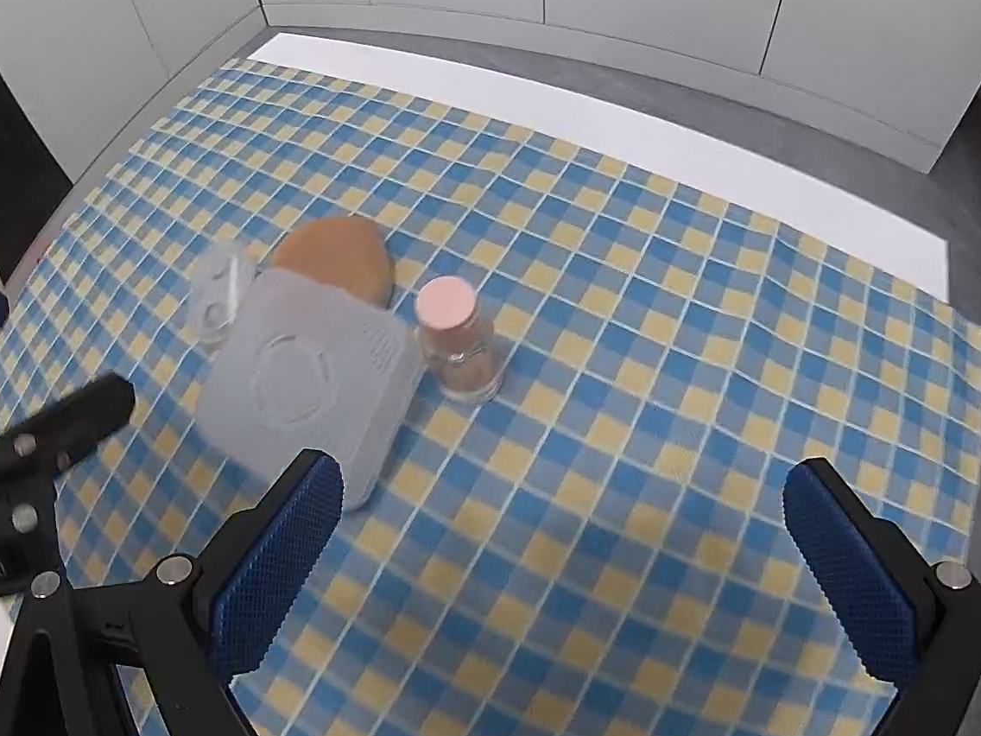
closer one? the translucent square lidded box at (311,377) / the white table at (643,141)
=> The translucent square lidded box
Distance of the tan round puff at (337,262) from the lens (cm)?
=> 23.1 cm
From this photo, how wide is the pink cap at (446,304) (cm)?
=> 2.1 cm
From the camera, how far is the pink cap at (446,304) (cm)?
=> 17.0 cm
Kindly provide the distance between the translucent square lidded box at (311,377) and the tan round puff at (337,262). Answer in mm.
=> 68 mm
